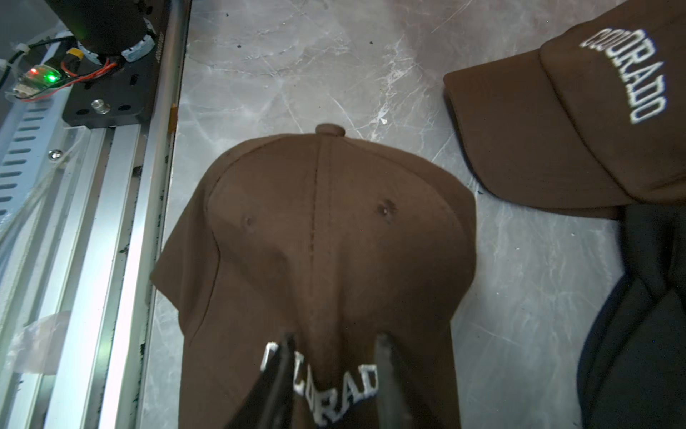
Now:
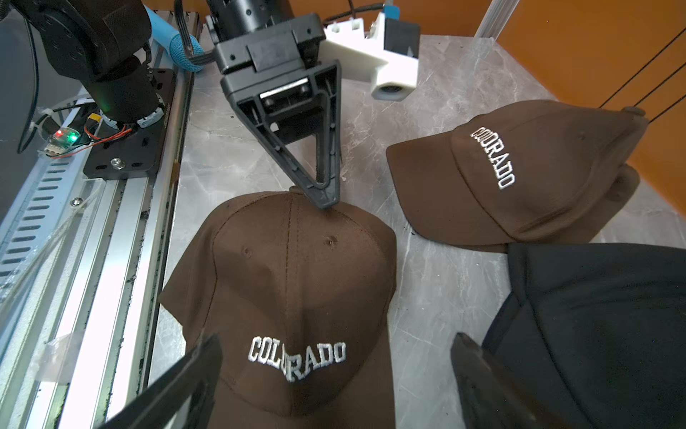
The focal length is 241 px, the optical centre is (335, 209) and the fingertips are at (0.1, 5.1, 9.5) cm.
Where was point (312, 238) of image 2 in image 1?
[354, 203]
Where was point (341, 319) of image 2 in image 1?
[395, 330]
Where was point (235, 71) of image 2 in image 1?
out of view
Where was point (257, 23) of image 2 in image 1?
out of view
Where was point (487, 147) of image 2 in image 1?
[618, 57]
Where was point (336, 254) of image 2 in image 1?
[395, 230]
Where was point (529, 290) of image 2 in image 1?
[675, 276]
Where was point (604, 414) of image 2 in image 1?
out of view
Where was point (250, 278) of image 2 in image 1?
[259, 262]
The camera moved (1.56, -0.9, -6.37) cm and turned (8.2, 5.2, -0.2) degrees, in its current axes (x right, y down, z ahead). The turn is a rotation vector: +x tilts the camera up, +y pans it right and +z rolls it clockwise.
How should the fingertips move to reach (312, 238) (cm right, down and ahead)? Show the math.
In image 1: (354, 203)
Lens distortion: small
With the camera's turn undone = (354, 203) rotated by (-8.2, -5.2, 0.2) degrees = (332, 238)
Disparity in x = 332 - 312 = 20 px
Pixels from centre = 332 - 335 = -3 px
Depth = (focal length * move right - pixels from centre * move ahead) / disparity = (241 * 1.56 - (-3) * (-6.37)) / 20 = (375.96 - 19.11) / 20 = 356.85 / 20 = 17.8 cm
Right of the camera ~ -1.7 cm
Down from the camera ~ 2.0 cm
From the fingertips = (right, down, depth) - fingertips = (-1.7, 2.0, 17.8) - (0.1, 5.1, 9.5) = (-1.8, -3.1, 8.3) cm
Between the fingers? no
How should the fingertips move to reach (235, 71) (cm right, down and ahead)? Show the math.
In image 1: out of view, so can't triangulate
Depth by eye ~ 13.6 cm
Right of the camera ~ -5.6 cm
Down from the camera ~ -7.3 cm
From the fingertips = (right, down, depth) - fingertips = (-5.6, -7.3, 13.6) - (0.1, 5.1, 9.5) = (-5.7, -12.4, 4.1) cm
Between the fingers? no
